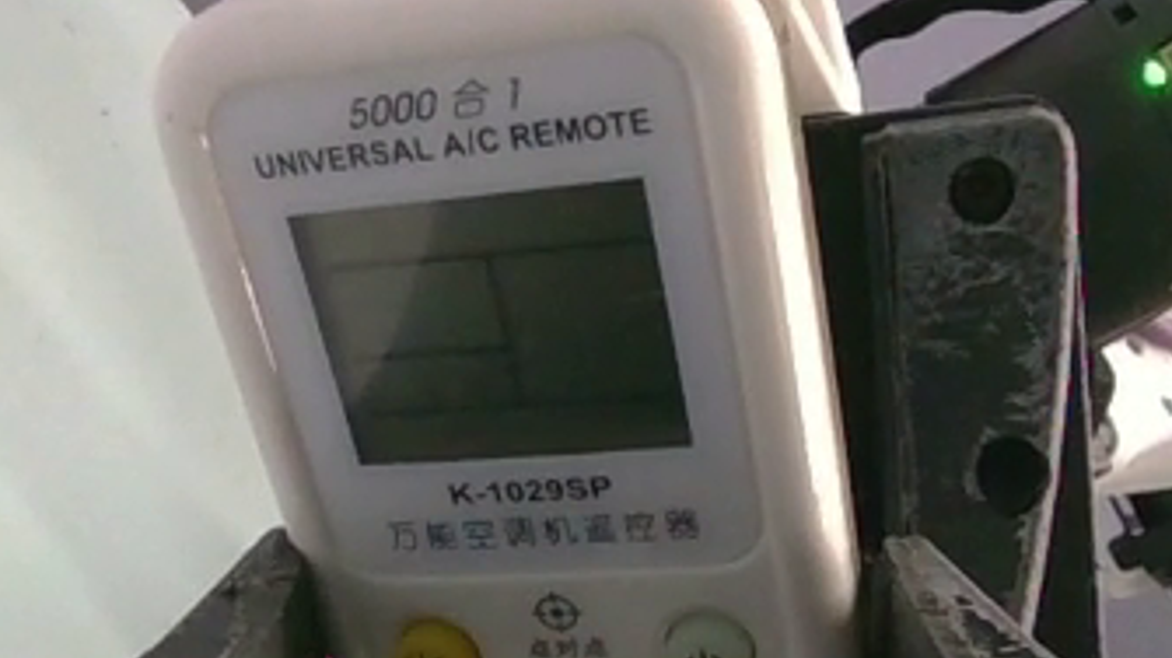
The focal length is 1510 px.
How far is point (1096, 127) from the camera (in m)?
0.254
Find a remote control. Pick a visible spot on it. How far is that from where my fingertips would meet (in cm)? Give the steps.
Where the fingertips would meet: at (621, 570), depth ~ 14.9 cm
Remote control: at (477, 127), depth ~ 10.7 cm
Ahead = object depth - fingertip depth = 10.7 - 14.9 = -4.2 cm
Right of the fingertips ~ -1.0 cm
Down from the fingertips ~ -3.7 cm
Straight-line distance = sqrt(ahead**2 + right**2 + down**2) = sqrt((-4.2)**2 + (-1.0)**2 + (-3.7)**2) = 5.7 cm
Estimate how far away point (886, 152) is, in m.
0.174
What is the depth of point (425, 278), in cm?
11.3
